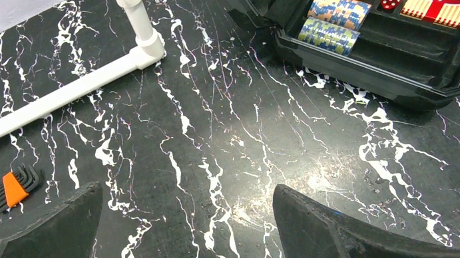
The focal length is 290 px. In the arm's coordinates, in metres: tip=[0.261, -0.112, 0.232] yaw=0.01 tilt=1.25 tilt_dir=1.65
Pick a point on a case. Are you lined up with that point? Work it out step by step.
Case: at (411, 60)
Where the gripper would land, going straight down: (223, 233)
Error right in the picture ≈ 0.242 m
Error up in the picture ≈ 0.200 m
Picture right, in the arm's axes = (cos(yaw), sin(yaw)) = (cos(0.01), sin(0.01)) = (1.000, 0.010)
Picture up, in the arm's axes = (-sin(yaw), cos(yaw)) = (-0.010, 1.000)
Move = error right × picture right + error up × picture up = 0.242 × (1.000, 0.010) + 0.200 × (-0.010, 1.000) = (0.240, 0.202) m
Target = tip + move = (0.261, -0.112) + (0.240, 0.202) = (0.501, 0.090) m
Length of the move = √(0.240² + 0.202²) = 0.314 m
Lined up (within 0.02 m)? 0.314 ≥ 0.02, so no
